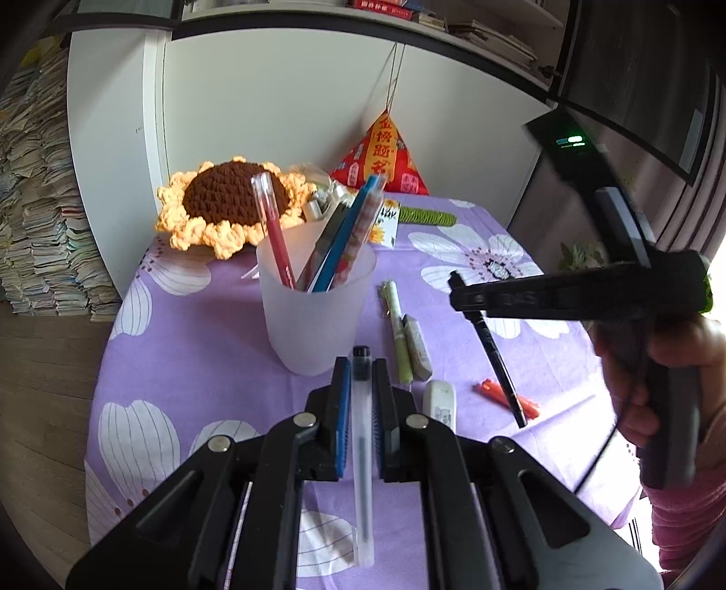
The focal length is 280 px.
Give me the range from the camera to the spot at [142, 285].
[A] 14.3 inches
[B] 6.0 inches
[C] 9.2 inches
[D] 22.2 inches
C
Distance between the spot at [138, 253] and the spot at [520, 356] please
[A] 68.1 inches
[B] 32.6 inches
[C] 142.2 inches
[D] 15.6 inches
B
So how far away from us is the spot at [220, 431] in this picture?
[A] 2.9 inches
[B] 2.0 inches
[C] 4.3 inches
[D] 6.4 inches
D
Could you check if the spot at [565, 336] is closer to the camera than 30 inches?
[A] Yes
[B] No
A
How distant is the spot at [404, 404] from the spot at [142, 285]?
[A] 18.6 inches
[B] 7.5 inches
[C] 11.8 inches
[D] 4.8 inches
C
